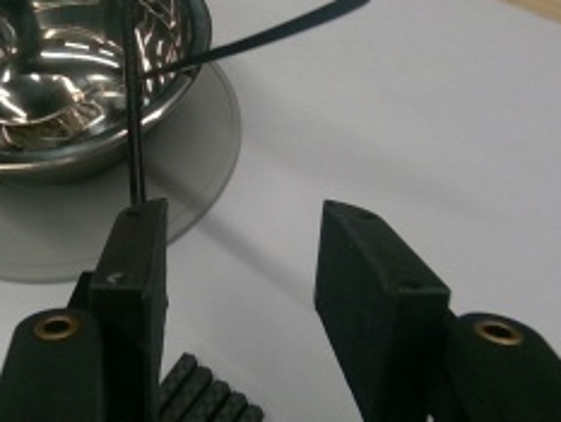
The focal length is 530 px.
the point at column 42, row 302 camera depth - 0.189 m.
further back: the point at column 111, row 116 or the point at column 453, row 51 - The point at column 453, row 51.
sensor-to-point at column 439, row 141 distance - 0.255 m.
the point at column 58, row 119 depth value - 0.229 m.
